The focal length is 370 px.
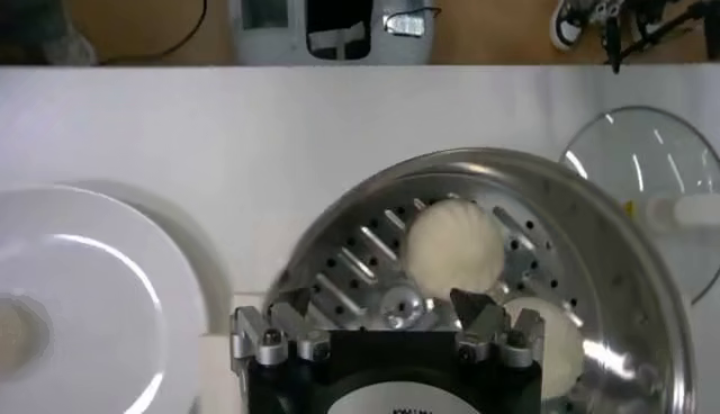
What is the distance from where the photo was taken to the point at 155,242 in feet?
1.26

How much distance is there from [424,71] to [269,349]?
1.377 feet

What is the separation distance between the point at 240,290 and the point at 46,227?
0.666 ft

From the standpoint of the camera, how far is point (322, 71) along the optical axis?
45.2 cm

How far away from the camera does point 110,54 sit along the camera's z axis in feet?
3.64

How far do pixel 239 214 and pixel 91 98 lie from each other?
0.20m

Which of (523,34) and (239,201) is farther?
(523,34)

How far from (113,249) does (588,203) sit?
1.456 feet

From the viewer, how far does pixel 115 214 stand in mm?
379

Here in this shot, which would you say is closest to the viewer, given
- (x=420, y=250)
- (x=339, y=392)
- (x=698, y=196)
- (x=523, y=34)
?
(x=339, y=392)

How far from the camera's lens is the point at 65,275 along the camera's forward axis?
1.265ft

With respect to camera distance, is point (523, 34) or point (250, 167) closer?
point (250, 167)

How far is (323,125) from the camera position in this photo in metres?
0.45

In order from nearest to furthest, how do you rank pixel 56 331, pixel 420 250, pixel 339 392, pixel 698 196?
pixel 339 392 → pixel 420 250 → pixel 56 331 → pixel 698 196

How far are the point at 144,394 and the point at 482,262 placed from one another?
373mm

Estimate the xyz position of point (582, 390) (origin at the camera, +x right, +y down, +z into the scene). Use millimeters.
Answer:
(188, 155, 319)

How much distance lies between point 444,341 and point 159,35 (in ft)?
4.31

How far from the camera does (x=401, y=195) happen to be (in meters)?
0.30

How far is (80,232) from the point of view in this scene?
384mm

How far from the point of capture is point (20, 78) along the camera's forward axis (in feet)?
1.29

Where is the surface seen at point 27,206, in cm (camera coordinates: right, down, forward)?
(-33.5, -0.5, 36.8)

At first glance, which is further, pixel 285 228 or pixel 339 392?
pixel 285 228

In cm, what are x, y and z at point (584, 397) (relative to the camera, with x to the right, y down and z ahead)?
(19.0, 16.0, 31.8)
